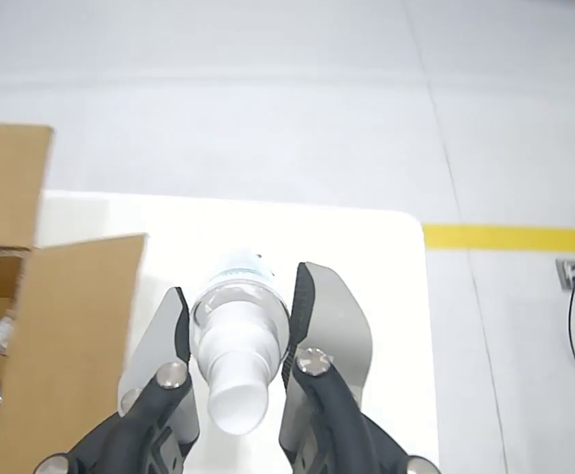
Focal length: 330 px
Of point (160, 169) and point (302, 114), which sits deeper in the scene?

point (302, 114)

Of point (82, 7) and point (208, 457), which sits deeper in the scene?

point (82, 7)

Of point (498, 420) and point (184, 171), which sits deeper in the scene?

point (184, 171)

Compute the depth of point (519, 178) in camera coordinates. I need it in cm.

135.7 centimeters

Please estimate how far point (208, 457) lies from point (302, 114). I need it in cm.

125.3 centimeters

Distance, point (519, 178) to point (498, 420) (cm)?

89.8 centimeters

